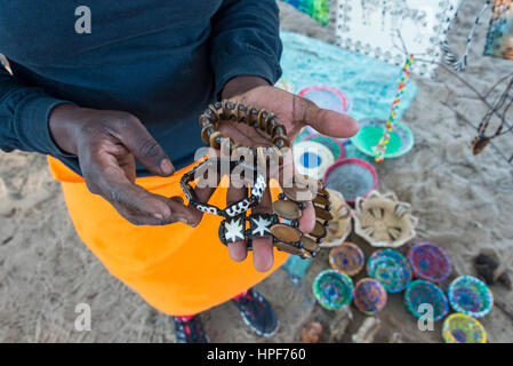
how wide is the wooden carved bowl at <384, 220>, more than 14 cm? Yes.
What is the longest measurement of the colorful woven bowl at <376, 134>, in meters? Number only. 0.205
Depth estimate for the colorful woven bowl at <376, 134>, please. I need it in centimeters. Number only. 151.0
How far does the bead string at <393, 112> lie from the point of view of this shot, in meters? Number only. 1.300
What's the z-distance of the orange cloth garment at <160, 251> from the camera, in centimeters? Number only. 80.8
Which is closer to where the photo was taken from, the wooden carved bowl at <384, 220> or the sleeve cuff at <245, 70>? sleeve cuff
